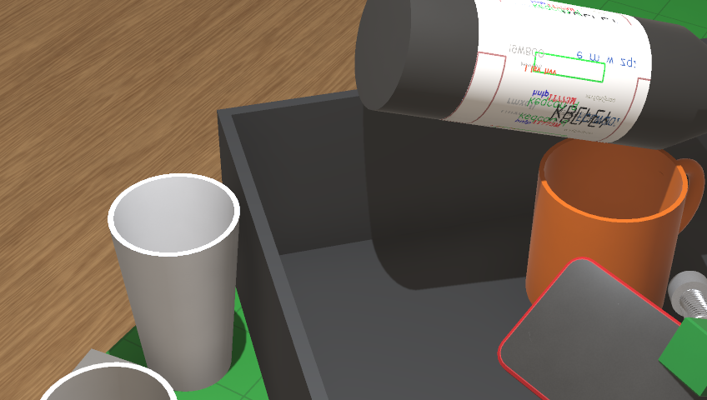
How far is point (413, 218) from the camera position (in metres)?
0.864

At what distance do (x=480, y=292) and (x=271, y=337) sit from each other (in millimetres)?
178

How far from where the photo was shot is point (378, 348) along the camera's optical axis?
0.786m

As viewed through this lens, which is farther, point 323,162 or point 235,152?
point 323,162

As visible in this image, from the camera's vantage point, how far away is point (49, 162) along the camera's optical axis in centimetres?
242.6

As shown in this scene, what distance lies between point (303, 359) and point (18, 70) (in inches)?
86.09

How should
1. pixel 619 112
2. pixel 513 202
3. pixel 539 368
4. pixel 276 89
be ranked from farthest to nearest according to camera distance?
1. pixel 276 89
2. pixel 513 202
3. pixel 619 112
4. pixel 539 368

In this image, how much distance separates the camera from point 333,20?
2833 mm

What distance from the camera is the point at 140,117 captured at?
2.541m

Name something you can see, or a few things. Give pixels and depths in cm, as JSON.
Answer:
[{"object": "bolt", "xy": [689, 294], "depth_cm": 77.0}]

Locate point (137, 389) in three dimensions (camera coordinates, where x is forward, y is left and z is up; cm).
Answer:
(65.4, 10.9, -9.6)

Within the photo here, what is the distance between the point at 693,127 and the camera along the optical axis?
2.483 ft

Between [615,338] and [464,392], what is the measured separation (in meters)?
0.134

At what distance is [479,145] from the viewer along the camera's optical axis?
2.757 ft

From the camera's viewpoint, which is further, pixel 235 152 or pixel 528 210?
pixel 528 210

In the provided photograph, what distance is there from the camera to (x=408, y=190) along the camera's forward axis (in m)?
0.848

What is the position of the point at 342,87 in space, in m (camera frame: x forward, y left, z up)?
(2.629, 0.023, 0.229)

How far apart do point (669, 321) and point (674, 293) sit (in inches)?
5.28
